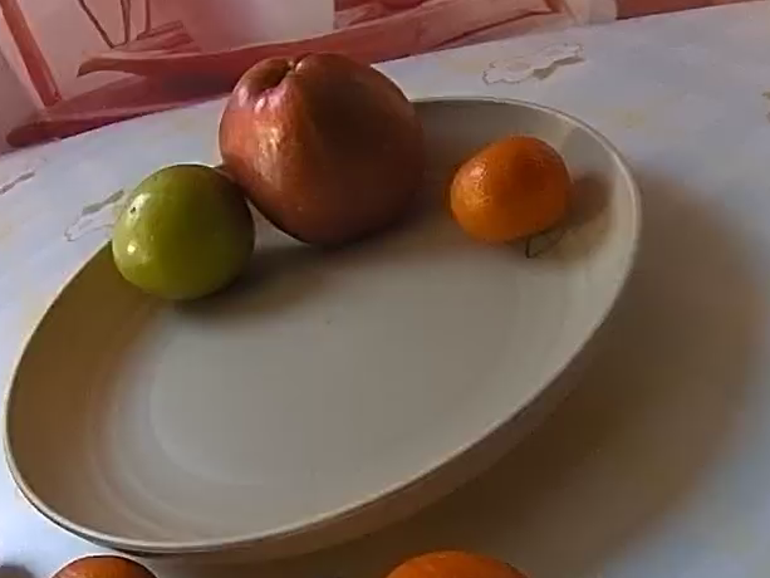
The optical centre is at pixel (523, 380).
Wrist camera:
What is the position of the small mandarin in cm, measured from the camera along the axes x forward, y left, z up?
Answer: [26.5, -1.4, 5.7]
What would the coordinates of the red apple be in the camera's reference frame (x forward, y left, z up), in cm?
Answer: [28.7, 4.4, 7.5]
